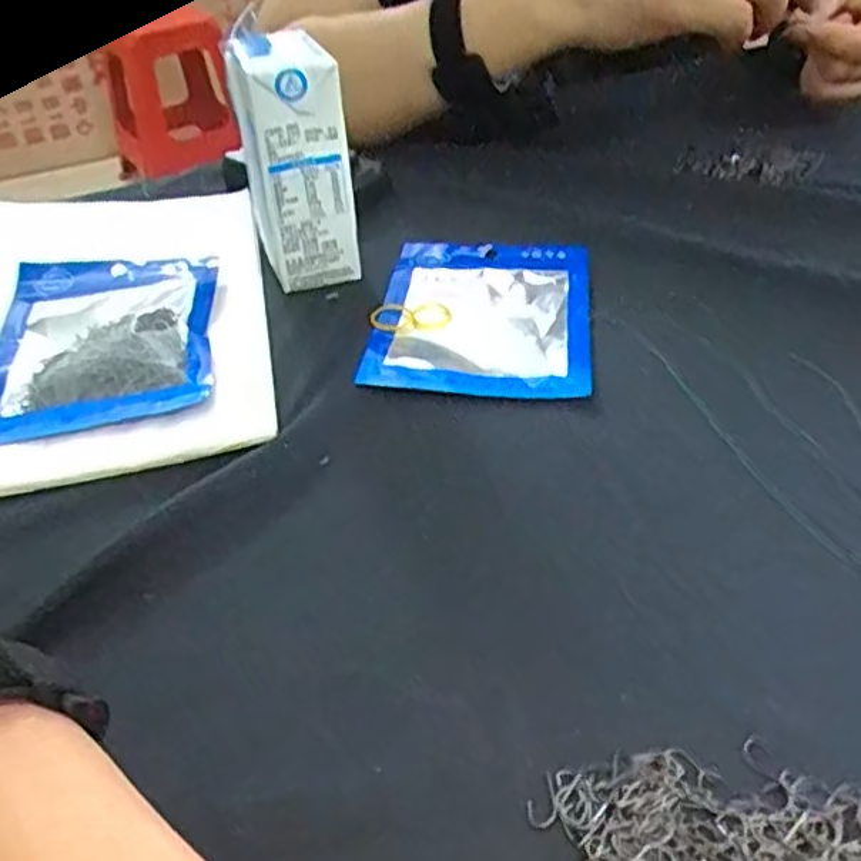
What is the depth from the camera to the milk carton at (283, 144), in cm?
39.3
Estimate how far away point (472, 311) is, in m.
0.372
